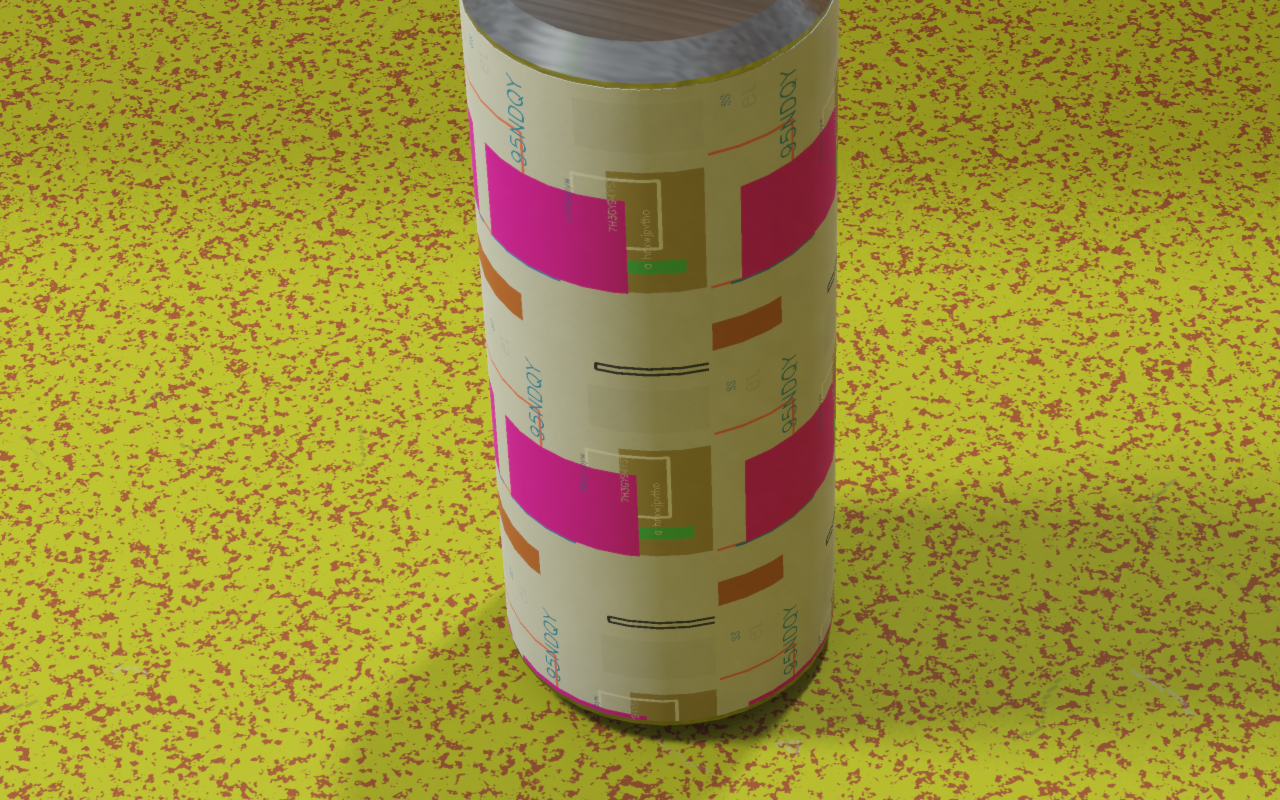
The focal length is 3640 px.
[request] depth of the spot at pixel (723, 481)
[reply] Approx. 53.8 centimeters.
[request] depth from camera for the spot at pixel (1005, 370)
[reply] Approx. 63.7 centimeters.
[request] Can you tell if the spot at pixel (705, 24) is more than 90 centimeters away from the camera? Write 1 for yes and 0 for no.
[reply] 0
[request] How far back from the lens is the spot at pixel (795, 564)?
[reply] Approx. 56.0 centimeters.
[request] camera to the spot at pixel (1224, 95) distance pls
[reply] Approx. 69.4 centimeters.
